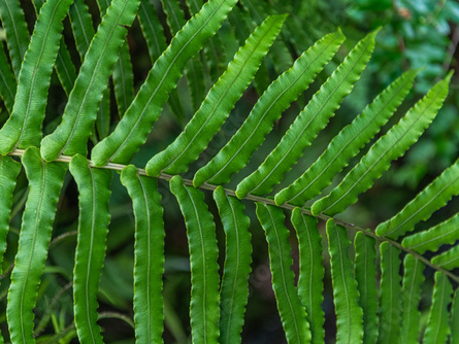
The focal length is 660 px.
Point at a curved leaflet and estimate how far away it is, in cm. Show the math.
Pixel: (308, 122)
Edges: (242, 196), (374, 31)
Apparent size = √((374 - 242)² + (196 - 31)²) = 211 px
Actual size ≈ 9.5 cm
Depth = focal length · actual size / apparent size = 660 · 9.5 / 211 = 29.7 cm
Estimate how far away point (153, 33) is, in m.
0.332
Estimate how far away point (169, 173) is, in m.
0.298
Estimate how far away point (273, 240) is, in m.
0.302
